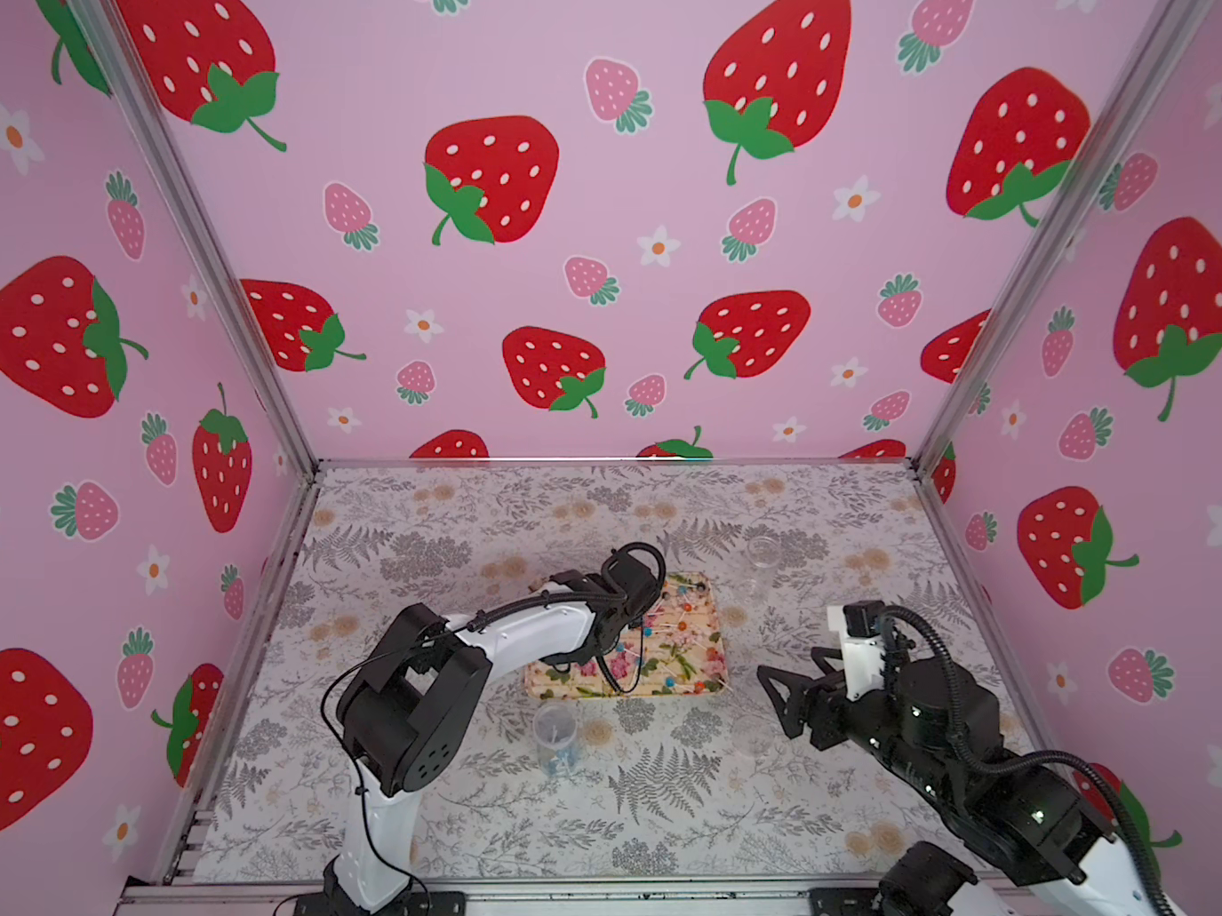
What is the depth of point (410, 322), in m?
1.050
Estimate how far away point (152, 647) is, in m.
0.830
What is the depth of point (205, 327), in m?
0.960
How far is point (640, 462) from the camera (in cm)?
126.3
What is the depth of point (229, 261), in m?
0.955
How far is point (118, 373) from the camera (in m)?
0.776
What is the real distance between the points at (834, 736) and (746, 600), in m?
0.423
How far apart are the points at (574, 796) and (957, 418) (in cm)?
92.9
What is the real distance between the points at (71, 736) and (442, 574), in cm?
51.7
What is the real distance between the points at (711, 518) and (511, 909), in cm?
68.4
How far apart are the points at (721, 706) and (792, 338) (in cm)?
61.1
